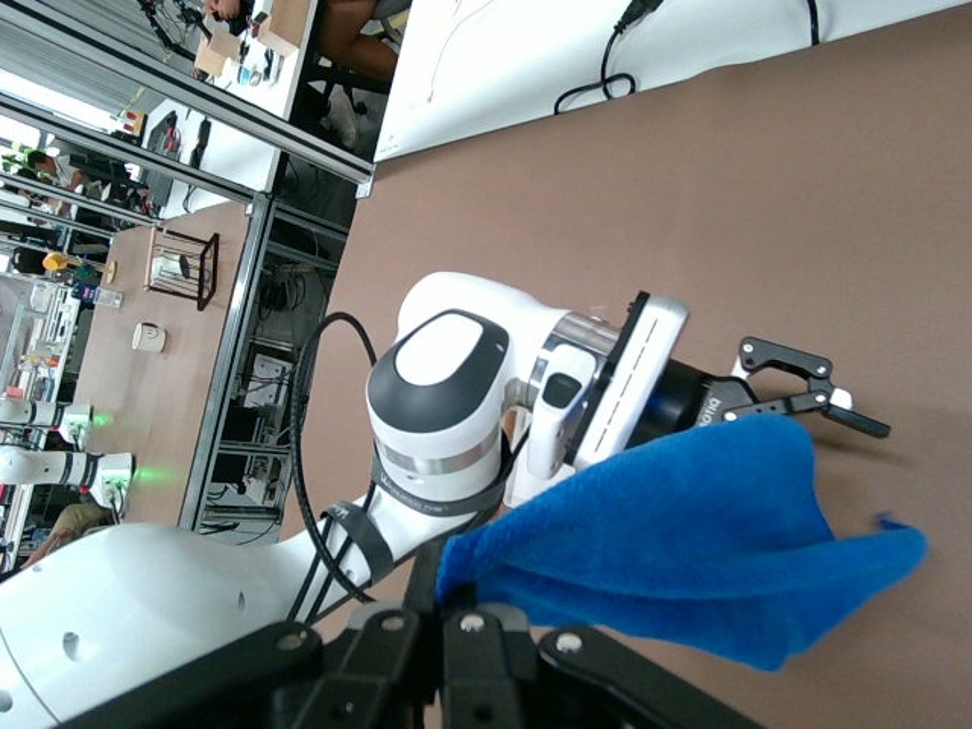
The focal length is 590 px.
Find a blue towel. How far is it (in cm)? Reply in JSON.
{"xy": [693, 539], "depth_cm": 18.3}
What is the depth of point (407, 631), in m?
0.116
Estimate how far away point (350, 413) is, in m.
1.058
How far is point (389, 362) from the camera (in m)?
0.349
